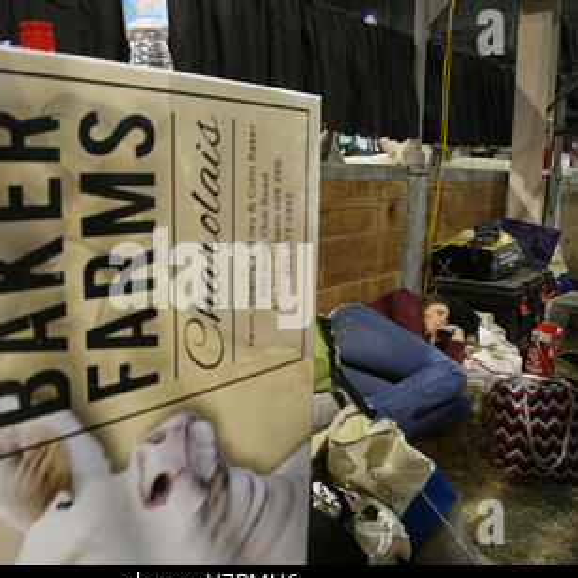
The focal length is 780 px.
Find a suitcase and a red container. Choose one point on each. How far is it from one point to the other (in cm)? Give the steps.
Suitcase: pixel (507, 300), depth ≈ 405.8 cm
Red container: pixel (543, 349), depth ≈ 372.5 cm
Gap across the image ≈ 23.8 cm
Depth gap = 405.8 - 372.5 = 33.3 cm
Distance = sqrt(gap across the image^2 + depth gap^2) = sqrt(23.8^2 + 33.3^2) = 40.9 cm
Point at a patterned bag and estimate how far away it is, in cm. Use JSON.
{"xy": [545, 428], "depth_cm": 293.5}
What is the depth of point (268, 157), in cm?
179.4
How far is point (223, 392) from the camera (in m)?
1.762
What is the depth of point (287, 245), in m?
1.837
